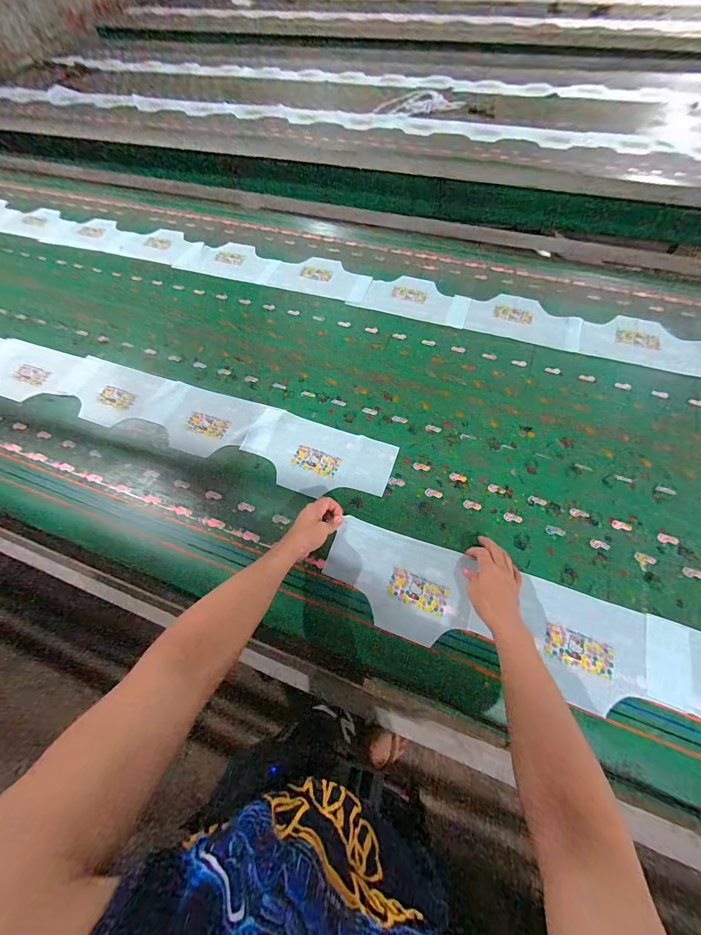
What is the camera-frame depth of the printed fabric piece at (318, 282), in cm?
105.6
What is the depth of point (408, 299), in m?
0.990
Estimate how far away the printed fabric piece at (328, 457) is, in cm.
76.6
